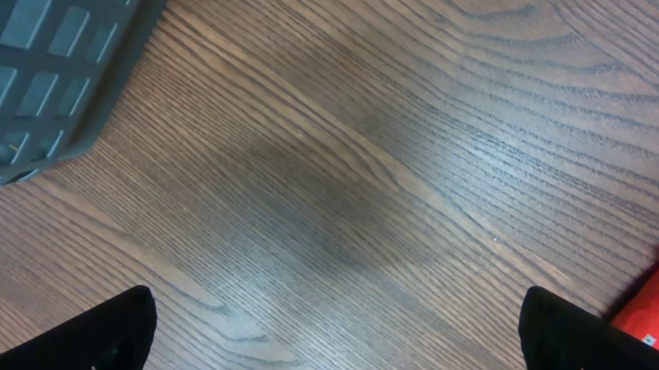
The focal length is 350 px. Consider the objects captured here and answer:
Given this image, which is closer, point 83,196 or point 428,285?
point 428,285

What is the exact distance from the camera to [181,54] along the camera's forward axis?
243 millimetres

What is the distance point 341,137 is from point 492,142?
0.324 feet

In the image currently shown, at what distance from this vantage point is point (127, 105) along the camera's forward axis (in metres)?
0.254

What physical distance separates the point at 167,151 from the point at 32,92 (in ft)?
0.289

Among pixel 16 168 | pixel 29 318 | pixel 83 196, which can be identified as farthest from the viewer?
pixel 29 318

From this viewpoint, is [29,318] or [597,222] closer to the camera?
[597,222]

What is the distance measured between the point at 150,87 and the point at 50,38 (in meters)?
0.084

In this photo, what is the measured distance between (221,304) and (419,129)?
195mm

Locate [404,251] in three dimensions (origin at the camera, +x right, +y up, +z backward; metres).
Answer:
(0.052, -0.046, -0.238)

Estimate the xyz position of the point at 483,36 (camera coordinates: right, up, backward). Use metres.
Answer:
(0.097, 0.093, -0.214)

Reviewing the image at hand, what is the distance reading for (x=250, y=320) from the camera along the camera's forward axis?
10.30 inches

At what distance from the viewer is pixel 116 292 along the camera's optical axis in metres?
0.277

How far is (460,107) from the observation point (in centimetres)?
22.1

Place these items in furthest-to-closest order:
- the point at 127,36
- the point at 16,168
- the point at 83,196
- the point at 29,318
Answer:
1. the point at 29,318
2. the point at 83,196
3. the point at 127,36
4. the point at 16,168

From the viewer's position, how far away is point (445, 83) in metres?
0.221

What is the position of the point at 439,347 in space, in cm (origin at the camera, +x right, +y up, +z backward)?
(7.8, -11.5, -24.3)

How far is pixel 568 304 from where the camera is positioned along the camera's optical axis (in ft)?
0.253

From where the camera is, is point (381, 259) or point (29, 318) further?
point (29, 318)

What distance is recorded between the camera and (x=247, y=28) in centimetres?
23.5

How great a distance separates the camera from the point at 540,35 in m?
0.209

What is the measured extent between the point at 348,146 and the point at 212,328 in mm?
175

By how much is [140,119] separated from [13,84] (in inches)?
3.63
